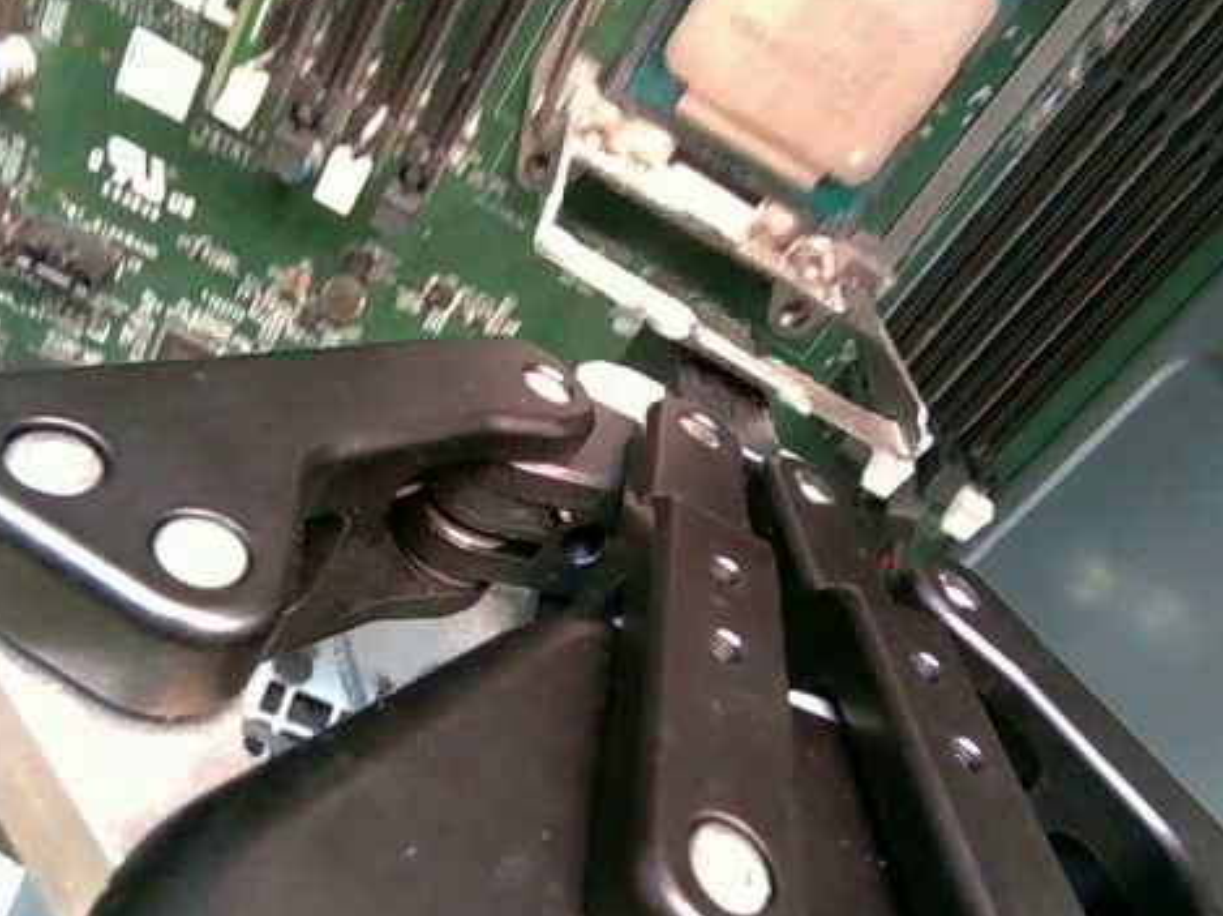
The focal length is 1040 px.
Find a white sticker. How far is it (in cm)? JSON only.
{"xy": [162, 76], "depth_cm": 18.1}
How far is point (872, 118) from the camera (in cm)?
17.2
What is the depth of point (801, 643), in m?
0.106
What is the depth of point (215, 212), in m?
0.194
